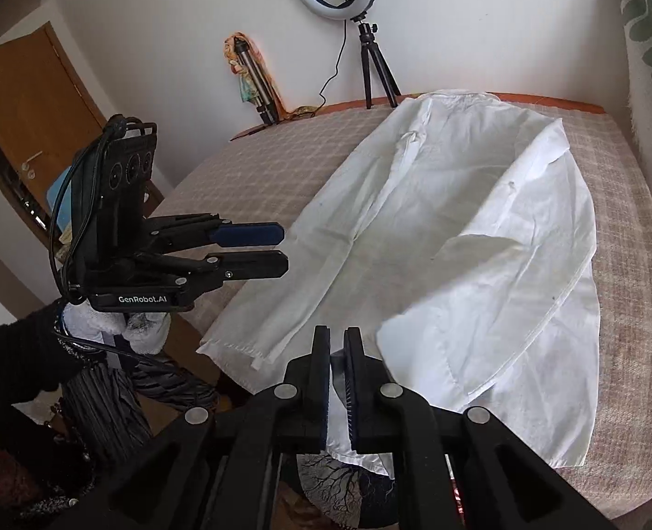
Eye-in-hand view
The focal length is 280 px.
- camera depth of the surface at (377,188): 314 mm
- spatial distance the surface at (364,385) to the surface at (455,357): 126 mm
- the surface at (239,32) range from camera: 600 mm
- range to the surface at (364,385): 82 mm
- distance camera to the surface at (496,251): 189 mm
